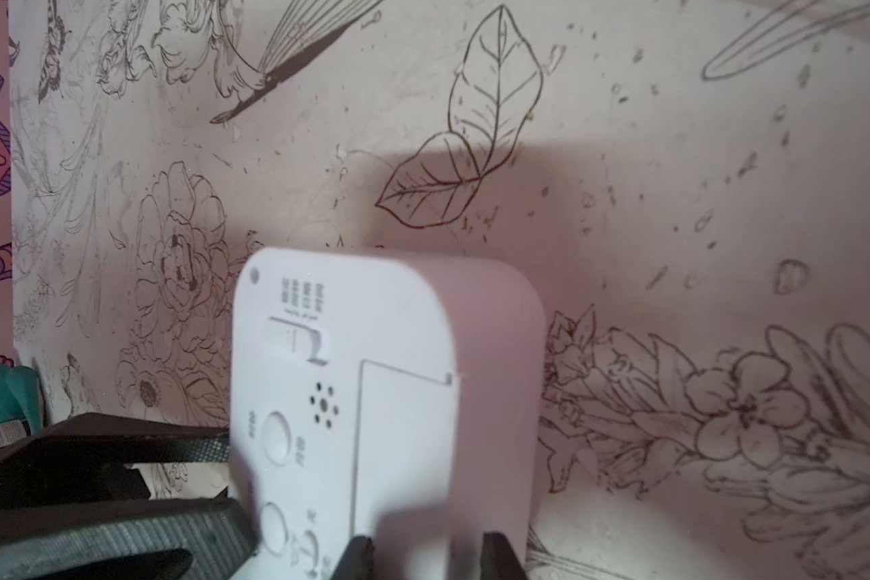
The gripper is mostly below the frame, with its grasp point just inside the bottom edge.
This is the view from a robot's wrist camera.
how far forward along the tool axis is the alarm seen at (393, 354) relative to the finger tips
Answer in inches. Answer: About 0.7 in
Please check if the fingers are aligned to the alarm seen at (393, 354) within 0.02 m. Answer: No
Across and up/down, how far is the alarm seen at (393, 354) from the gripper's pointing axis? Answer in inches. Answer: 0.3 in left, then 1.5 in up
